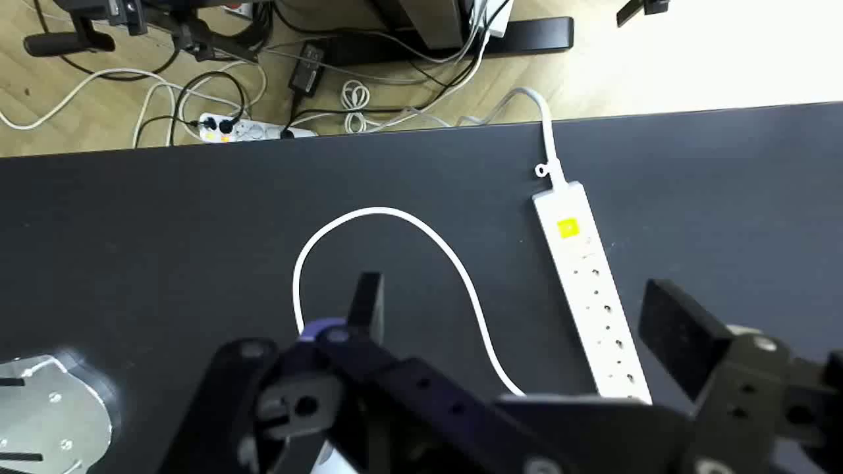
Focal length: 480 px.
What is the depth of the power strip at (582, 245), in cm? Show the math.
Actual size ~ 5.2 cm
Endpoints: (552, 256), (600, 240)
Apparent size = sqrt((600 - 552)**2 + (256 - 240)**2) = 51 px
Distance = focal length * actual size / apparent size = 480 * 5.2 / 51 = 48.9 cm
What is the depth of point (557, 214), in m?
0.504
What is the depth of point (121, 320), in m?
0.624
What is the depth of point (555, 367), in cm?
56.7
